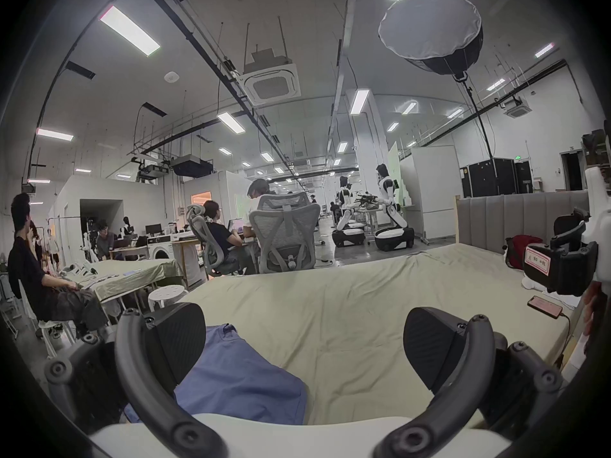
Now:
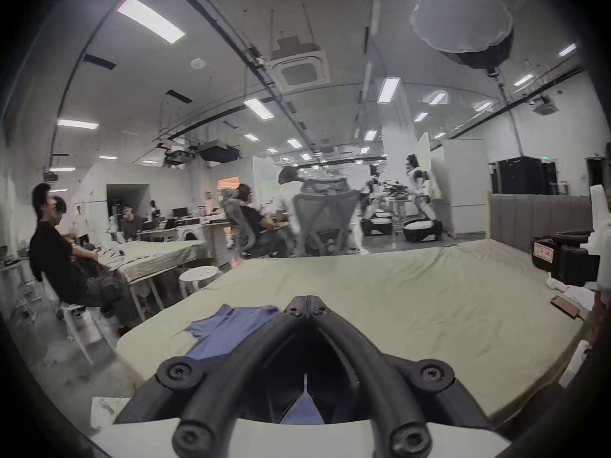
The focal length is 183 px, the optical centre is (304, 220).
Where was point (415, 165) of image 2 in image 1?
[385, 174]
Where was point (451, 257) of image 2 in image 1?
[418, 265]
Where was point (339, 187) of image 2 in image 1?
[297, 202]
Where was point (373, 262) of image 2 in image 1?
[336, 275]
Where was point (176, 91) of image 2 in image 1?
[151, 104]
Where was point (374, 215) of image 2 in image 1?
[346, 226]
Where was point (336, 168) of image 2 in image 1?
[310, 180]
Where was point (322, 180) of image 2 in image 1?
[279, 195]
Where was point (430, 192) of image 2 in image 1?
[400, 200]
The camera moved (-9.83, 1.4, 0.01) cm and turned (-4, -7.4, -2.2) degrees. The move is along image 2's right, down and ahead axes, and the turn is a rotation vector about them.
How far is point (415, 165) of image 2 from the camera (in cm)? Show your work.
Same point in image 1: (385, 174)
Lens distortion: too large to triangulate
Depth ≈ 271.3 cm
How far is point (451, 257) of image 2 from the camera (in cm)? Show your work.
Same point in image 1: (418, 265)
Lens distortion: too large to triangulate
Depth ≈ 84.9 cm
